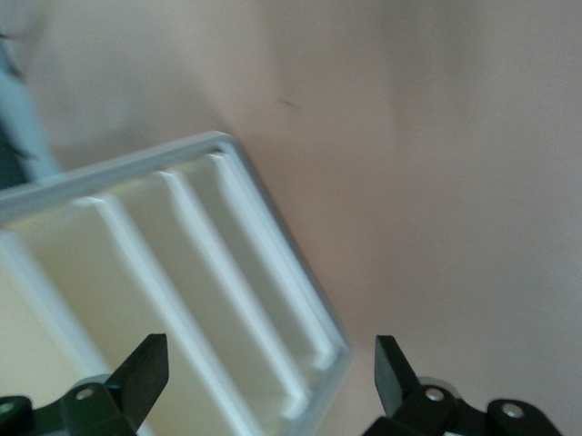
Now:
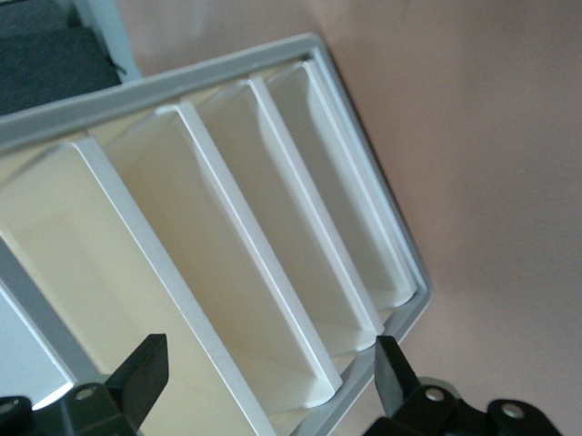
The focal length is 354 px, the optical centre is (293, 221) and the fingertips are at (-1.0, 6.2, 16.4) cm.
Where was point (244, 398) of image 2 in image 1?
out of view
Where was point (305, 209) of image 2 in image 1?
[227, 285]
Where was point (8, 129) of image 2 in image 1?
out of view
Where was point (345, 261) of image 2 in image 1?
[269, 330]
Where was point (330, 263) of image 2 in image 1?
[255, 334]
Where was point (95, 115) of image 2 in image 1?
[17, 211]
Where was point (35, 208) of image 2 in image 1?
out of view
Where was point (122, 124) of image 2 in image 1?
[43, 218]
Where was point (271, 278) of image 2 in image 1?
[198, 354]
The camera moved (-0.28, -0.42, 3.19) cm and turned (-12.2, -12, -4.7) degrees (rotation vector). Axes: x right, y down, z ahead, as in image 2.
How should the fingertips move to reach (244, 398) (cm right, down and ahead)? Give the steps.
In image 1: out of view, so can't triangulate
Depth ≈ 23.8 cm
Right of the camera = (x - centre x) · depth / focal length = (244 - 293) · 23.8 / 354 = -3.3 cm
Down from the camera = (y - centre y) · depth / focal length = (398 - 221) · 23.8 / 354 = 11.9 cm
From the fingertips = (right, down, depth) - fingertips = (-3.3, 11.9, 23.8) - (-1.0, 6.2, 16.4) = (-2.3, 5.7, 7.4) cm
Between the fingers? no
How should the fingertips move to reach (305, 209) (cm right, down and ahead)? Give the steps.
In image 1: (227, 285)
Lens distortion: small
Corrected for the turn = (227, 285) rotated by (12.2, 12, 4.7) degrees = (301, 206)
Disparity in x = 301 - 305 = -4 px, too small to triangulate
Depth ≈ 31.2 cm
Right of the camera = (x - centre x) · depth / focal length = (305 - 293) · 31.2 / 354 = 1.1 cm
Down from the camera = (y - centre y) · depth / focal length = (209 - 221) · 31.2 / 354 = -1.1 cm
From the fingertips = (right, down, depth) - fingertips = (1.1, -1.1, 31.2) - (-1.0, 6.2, 16.4) = (2.1, -7.3, 14.8) cm
Between the fingers? no
